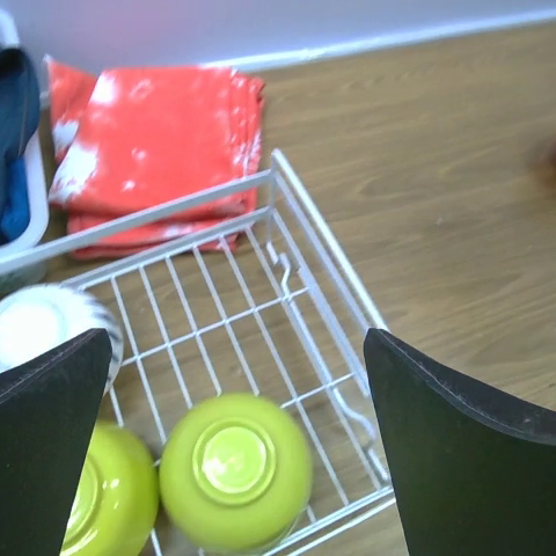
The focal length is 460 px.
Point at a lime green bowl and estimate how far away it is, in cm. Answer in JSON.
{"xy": [235, 466], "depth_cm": 27.8}
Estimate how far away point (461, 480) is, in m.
0.08
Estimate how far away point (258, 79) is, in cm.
60.8
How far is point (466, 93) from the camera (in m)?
0.60
